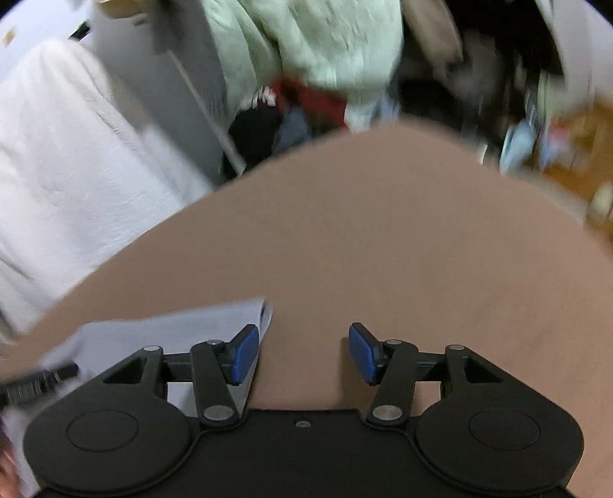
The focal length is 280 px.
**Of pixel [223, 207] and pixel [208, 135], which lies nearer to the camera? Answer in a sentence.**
Looking at pixel [223, 207] and pixel [208, 135], the camera sits closer to pixel [223, 207].

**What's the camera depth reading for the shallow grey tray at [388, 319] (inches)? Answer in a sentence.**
This photo doesn't show any shallow grey tray.

